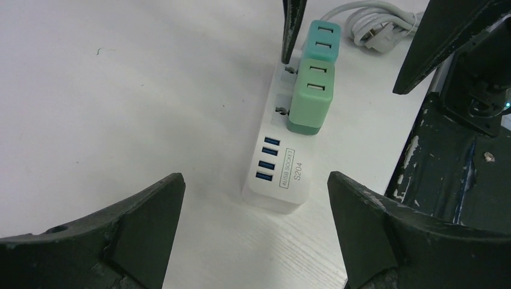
Hey, how would you shift the teal plug at pixel [323, 37] so it ends up where the green plug at pixel [313, 94] is? Use the camera's left/right, up/down and forward/back. I need it in inches. Round it.
=> left by 1 in / down by 2 in / back by 1 in
Estimate the width of the teal plug at pixel [323, 37]: is it above 0.6 in?
=> yes
Does the green plug at pixel [313, 94] measure over 2 in across?
=> no
